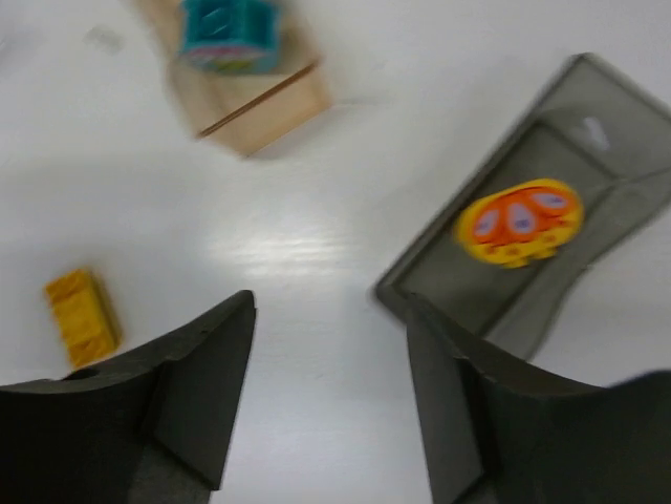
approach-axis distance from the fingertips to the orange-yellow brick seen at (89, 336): 4.9 cm
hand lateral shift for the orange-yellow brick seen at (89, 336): 16.6 cm left
